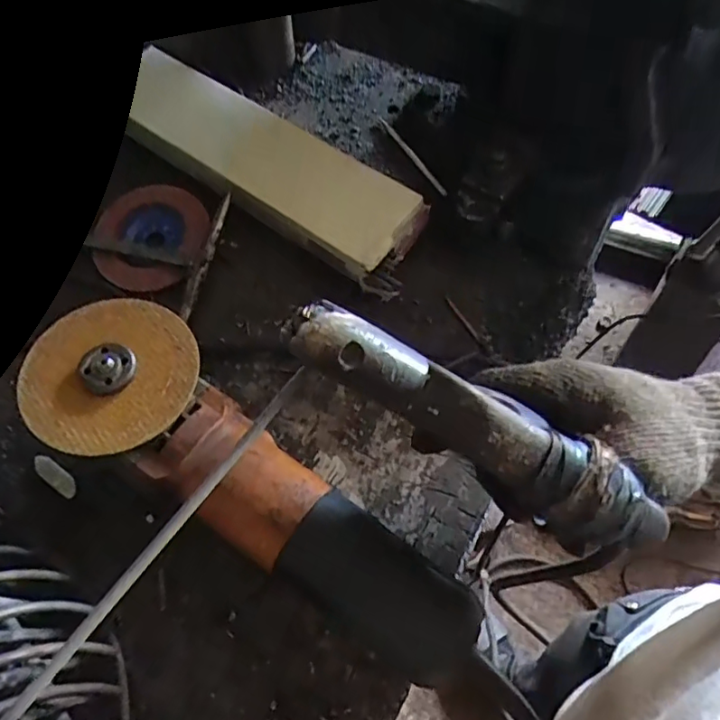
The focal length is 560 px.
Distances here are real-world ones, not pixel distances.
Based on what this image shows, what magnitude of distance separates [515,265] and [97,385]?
0.31 m

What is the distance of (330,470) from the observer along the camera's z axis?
379mm

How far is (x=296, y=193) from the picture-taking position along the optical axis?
16.68 inches

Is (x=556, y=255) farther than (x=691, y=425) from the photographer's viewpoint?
Yes

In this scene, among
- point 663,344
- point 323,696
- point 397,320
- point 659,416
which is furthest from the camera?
point 663,344

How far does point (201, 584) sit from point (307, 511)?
92 millimetres

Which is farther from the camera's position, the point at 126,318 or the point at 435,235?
the point at 435,235

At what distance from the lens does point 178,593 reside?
0.33 meters

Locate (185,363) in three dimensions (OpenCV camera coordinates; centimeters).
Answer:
(-9.8, 0.2, 31.7)

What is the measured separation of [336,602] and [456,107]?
0.41 m

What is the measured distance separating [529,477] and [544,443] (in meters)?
0.01

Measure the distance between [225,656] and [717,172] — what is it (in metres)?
0.50

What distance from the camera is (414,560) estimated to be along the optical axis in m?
0.30

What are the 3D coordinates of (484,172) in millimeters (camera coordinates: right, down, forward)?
(95, -144, 427)

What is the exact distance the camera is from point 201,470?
310mm

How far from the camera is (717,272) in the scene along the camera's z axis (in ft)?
3.59

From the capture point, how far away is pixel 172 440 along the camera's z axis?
1.019 ft

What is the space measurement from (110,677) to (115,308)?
0.642 feet

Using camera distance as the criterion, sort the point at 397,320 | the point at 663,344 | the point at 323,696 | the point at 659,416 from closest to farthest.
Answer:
the point at 659,416 < the point at 323,696 < the point at 397,320 < the point at 663,344

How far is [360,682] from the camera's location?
318mm

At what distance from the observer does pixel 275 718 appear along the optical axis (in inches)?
12.20

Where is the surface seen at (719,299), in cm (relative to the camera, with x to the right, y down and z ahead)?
(74.5, -12.6, 115.7)
